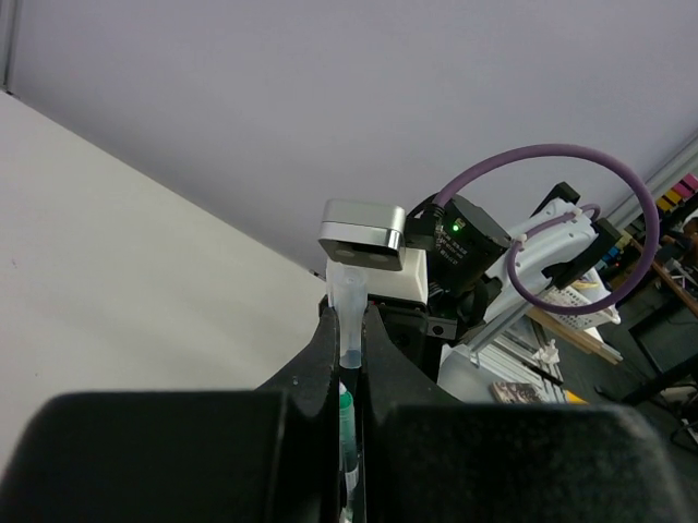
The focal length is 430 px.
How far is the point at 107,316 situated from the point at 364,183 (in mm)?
454

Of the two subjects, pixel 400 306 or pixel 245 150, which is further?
pixel 245 150

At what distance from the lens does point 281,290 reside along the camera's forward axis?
2.373 feet

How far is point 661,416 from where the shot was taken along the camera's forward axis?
3.582 meters

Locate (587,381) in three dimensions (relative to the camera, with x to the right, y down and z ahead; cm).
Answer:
(176.9, 90.5, 323.1)

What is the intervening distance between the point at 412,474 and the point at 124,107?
2.860ft

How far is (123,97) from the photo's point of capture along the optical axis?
736 millimetres

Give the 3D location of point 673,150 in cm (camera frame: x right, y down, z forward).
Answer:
(50.7, -17.9, 67.4)

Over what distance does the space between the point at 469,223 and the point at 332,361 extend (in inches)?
8.08

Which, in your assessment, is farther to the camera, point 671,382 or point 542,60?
point 671,382

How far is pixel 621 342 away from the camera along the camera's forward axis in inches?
166.62

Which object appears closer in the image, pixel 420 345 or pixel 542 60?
pixel 420 345

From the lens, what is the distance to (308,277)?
791 millimetres

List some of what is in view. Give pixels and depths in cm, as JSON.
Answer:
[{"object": "small translucent pen cap", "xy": [349, 317], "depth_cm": 13.5}]

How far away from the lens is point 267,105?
0.714 m

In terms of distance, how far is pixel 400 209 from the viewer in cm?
21.0

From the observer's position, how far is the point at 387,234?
0.206 m

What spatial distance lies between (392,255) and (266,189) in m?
0.624
